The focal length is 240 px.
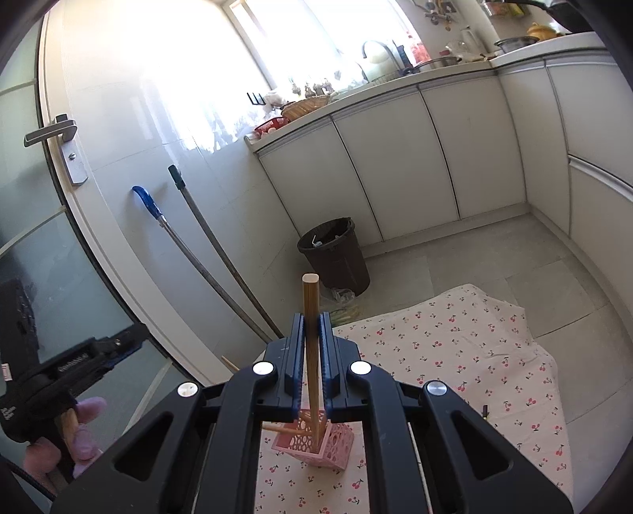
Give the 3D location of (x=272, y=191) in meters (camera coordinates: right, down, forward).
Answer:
(-0.194, -0.342, 1.141)

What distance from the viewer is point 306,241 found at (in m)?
1.089

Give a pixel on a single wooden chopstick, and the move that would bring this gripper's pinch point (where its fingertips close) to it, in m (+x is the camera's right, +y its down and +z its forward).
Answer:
(311, 312), offset (-0.002, -0.010, -0.007)

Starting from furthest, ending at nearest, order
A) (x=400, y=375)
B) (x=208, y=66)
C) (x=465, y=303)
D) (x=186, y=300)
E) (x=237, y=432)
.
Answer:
(x=208, y=66)
(x=186, y=300)
(x=465, y=303)
(x=400, y=375)
(x=237, y=432)

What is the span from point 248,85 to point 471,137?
1.272m

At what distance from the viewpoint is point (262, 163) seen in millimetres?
1103

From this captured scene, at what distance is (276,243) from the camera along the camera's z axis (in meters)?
1.076

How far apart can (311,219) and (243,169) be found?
418 millimetres

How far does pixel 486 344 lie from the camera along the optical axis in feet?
1.063

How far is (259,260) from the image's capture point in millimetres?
942

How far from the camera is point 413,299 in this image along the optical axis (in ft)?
2.881

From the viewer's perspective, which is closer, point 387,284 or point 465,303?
point 465,303

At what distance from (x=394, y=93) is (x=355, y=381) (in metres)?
1.063

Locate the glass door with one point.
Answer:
(52, 245)

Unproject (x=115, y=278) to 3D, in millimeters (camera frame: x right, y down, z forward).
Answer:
(-354, 31, 332)

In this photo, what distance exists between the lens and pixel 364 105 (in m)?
0.842

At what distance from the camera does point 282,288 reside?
1031 mm

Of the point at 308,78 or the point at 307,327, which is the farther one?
the point at 308,78

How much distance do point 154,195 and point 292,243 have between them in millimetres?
722
